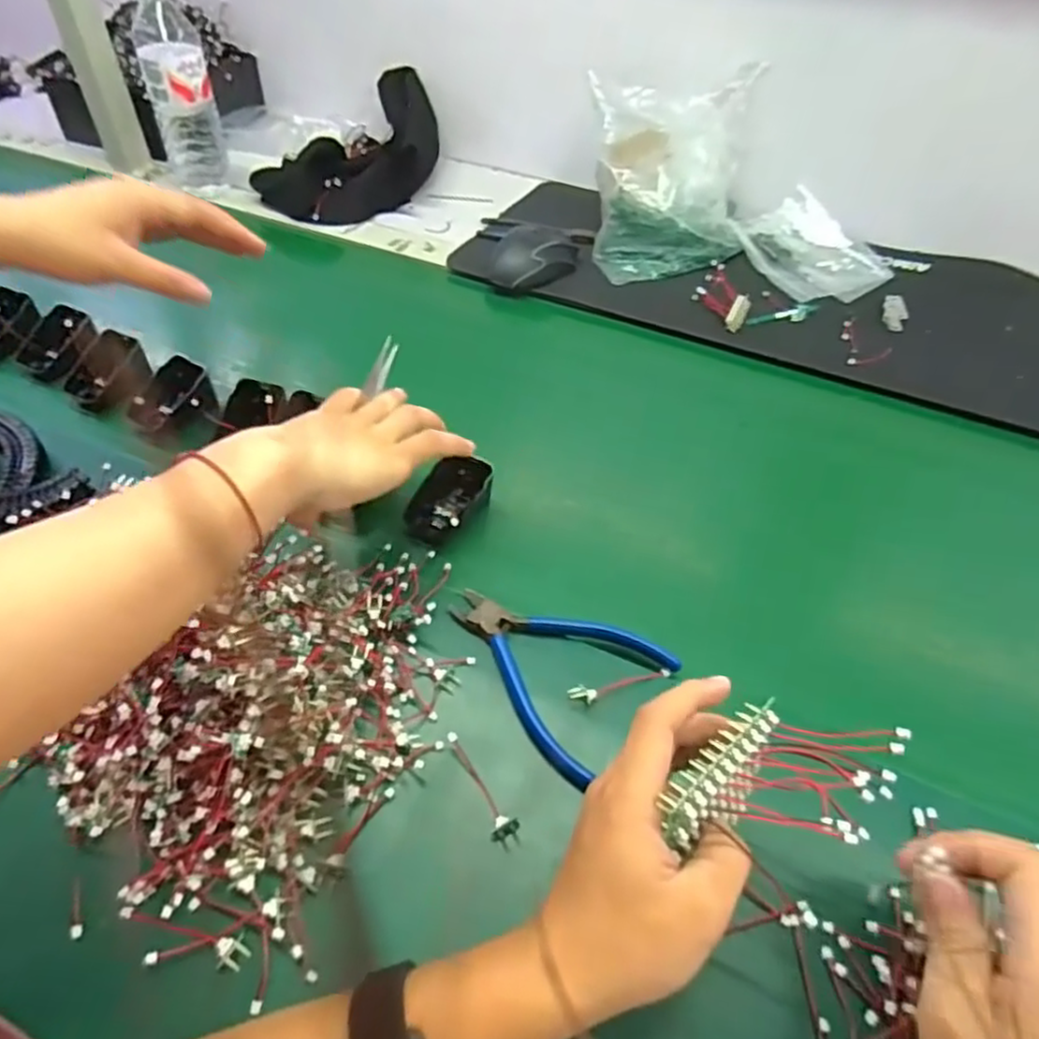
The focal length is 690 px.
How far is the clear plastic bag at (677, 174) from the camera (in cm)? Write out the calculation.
Edges: (649, 88), (649, 281)
True size ≈ 21.9 cm
Size in pixels = 281 - 88 = 193 px
Depth = focal length · true size / size in pixels = 690 · 21.9 / 193 = 78.3 cm
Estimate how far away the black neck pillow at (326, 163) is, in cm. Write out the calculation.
Edges: (265, 205), (423, 85)
True size ≈ 25.9 cm
Size in pixels = √((423 - 265)² + (205 - 85)²) = 198 px
Depth = focal length · true size / size in pixels = 690 · 25.9 / 198 = 90.3 cm
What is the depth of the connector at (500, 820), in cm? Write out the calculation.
Edges: (456, 737), (505, 842)
True size ≈ 6.3 cm
Size in pixels = √((505 - 456)² + (842 - 737)²) = 116 px
Depth = focal length · true size / size in pixels = 690 · 6.3 / 116 = 37.5 cm
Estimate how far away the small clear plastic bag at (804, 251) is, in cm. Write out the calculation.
Edges: (734, 221), (894, 274)
True size ≈ 19.6 cm
Size in pixels = √((894 - 734)² + (274 - 221)²) = 169 px
Depth = focal length · true size / size in pixels = 690 · 19.6 / 169 = 80.0 cm
